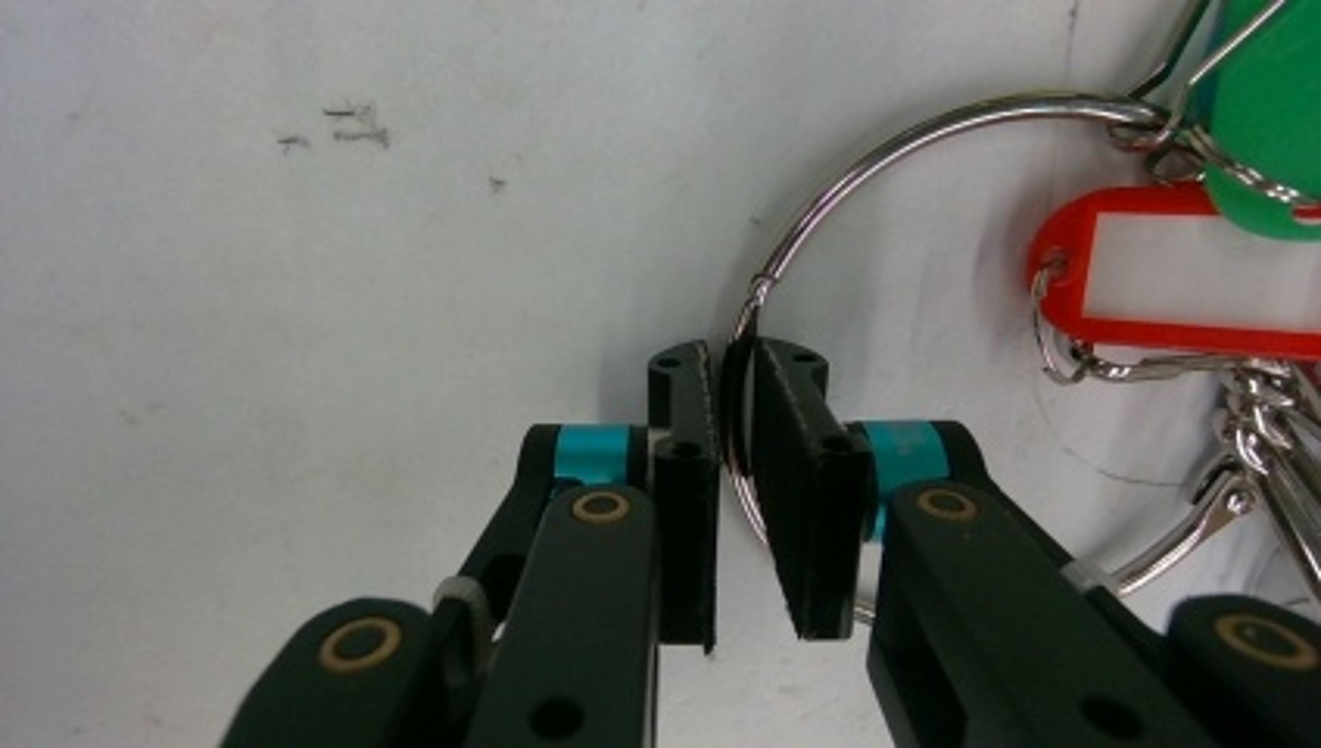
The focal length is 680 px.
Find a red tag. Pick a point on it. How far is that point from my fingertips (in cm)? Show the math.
Where the fingertips would meet: pixel (713, 412), depth ≈ 11.2 cm
Red tag: pixel (1166, 282), depth ≈ 9.2 cm
Forward = object depth - fingertip depth = 9.2 - 11.2 = -2.0 cm
Right of the fingertips ≈ 6.1 cm
Down from the fingertips ≈ -1.9 cm
Total distance = sqrt(forward^2 + right^2 + down^2) = sqrt((-2.0)^2 + 6.1^2 + (-1.9)^2) = 6.7 cm
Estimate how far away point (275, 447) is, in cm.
10.8
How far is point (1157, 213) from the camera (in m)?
0.091
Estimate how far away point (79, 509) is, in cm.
11.2
